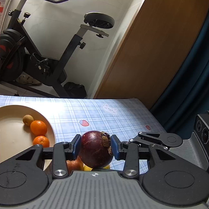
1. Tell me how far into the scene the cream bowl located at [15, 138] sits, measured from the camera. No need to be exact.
approx. 20 centimetres
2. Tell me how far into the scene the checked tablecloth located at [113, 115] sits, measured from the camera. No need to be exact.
approx. 43 centimetres
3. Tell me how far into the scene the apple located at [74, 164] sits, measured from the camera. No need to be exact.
approx. 18 centimetres
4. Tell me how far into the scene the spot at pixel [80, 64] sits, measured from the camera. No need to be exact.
approx. 113 centimetres
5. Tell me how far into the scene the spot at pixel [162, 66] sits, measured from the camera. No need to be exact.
approx. 51 centimetres
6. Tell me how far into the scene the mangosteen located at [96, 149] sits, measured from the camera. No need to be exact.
approx. 14 centimetres
